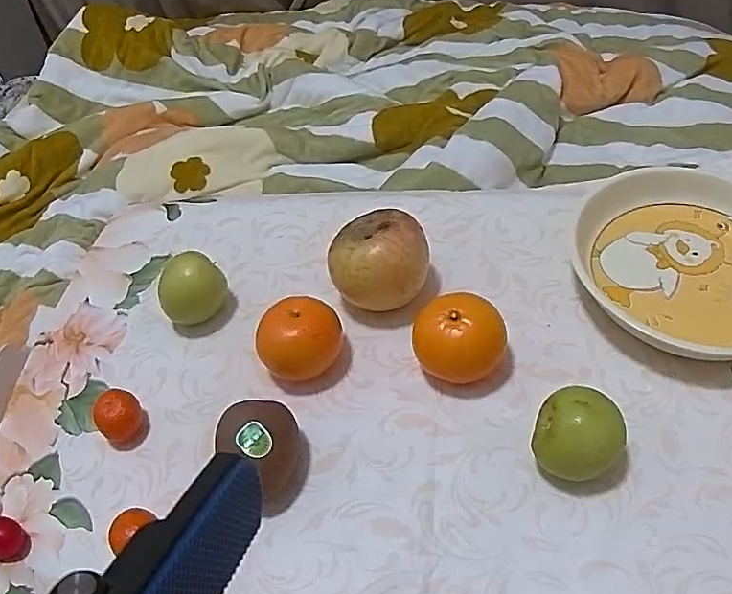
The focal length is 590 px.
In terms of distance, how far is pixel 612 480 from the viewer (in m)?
0.305

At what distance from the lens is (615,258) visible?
16.32 inches

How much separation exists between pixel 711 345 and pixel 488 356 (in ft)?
0.511

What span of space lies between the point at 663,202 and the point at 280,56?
2.824ft

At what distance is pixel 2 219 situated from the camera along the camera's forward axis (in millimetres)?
953

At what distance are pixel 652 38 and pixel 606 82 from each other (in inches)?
11.89

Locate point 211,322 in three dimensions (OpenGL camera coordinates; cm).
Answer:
(-12.2, -1.9, -44.9)

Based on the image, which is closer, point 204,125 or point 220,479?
point 220,479

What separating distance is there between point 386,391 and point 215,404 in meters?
0.121

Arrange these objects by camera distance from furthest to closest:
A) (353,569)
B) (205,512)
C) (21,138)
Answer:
(21,138) → (353,569) → (205,512)

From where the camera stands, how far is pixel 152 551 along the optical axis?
0.274 feet

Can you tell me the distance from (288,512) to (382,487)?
0.192 feet

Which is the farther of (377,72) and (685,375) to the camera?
(377,72)

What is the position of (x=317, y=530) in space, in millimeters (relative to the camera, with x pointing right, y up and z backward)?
(-32, -132, -321)

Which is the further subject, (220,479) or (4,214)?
(4,214)

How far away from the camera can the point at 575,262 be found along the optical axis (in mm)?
380

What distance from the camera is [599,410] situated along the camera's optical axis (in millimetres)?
289

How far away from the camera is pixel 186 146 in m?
0.926

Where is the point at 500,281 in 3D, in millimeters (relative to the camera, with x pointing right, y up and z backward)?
(99, 12, -426)

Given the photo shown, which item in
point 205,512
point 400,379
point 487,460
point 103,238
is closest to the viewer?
point 205,512

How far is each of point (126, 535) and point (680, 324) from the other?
1.256 ft

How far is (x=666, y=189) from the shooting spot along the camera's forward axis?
0.439 metres

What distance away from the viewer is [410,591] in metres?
0.285
